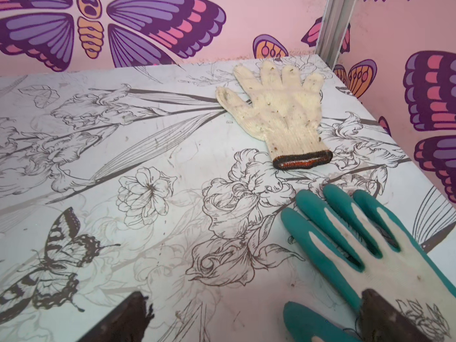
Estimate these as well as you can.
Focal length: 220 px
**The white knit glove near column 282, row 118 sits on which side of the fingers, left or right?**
right

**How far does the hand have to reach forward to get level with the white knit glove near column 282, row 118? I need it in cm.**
22.1

